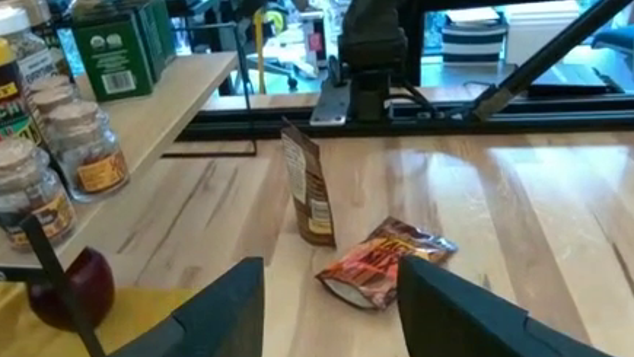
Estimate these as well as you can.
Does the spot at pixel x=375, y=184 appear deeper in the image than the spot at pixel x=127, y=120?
yes

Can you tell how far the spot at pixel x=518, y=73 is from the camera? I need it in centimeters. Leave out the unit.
63.6

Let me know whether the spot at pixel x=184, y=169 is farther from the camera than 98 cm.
no

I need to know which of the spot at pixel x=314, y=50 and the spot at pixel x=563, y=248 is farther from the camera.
spot at pixel x=314, y=50

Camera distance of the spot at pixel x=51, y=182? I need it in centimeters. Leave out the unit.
26.4

